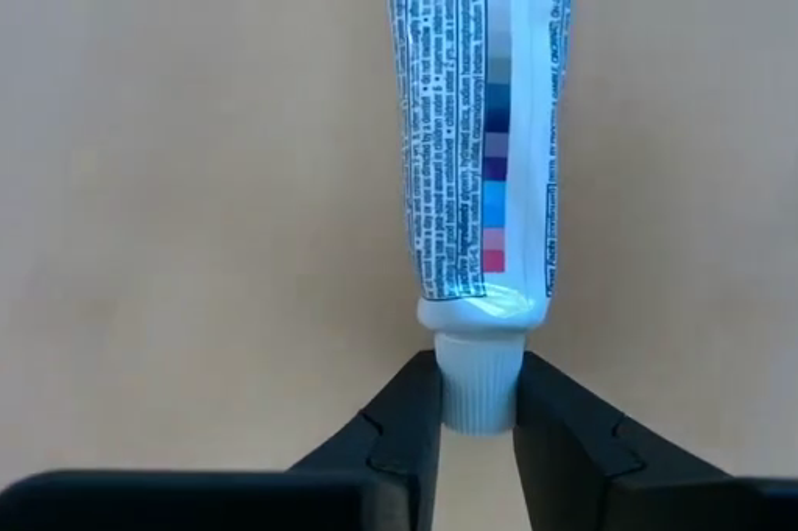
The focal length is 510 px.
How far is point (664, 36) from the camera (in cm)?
9.2
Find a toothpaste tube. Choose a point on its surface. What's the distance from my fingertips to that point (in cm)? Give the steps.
Where the fingertips would meet: pixel (472, 373), depth: about 11.0 cm
Toothpaste tube: pixel (477, 47), depth: about 7.8 cm
Ahead = object depth - fingertip depth = 7.8 - 11.0 = -3.2 cm
Right of the fingertips: about -0.2 cm
Down from the fingertips: about -5.6 cm
Total distance = sqrt(ahead^2 + right^2 + down^2) = sqrt((-3.2)^2 + (-0.2)^2 + (-5.6)^2) = 6.5 cm
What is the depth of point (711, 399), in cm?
10.7
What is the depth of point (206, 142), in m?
0.106
